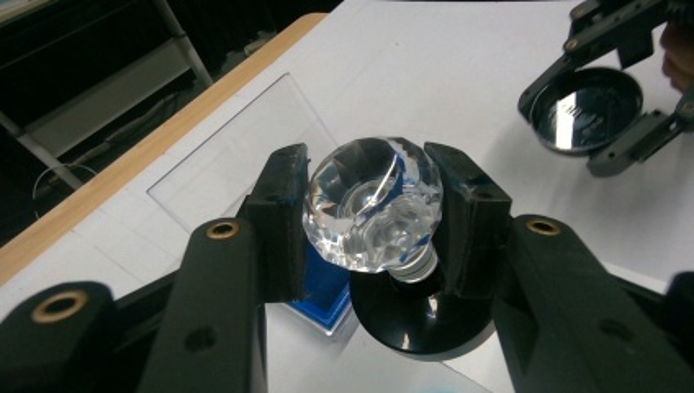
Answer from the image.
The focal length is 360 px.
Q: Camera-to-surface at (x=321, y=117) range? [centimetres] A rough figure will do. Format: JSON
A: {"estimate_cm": 39}
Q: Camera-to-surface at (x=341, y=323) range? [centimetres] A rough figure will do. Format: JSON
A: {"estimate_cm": 22}
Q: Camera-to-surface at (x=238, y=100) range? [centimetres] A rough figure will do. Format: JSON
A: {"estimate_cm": 46}
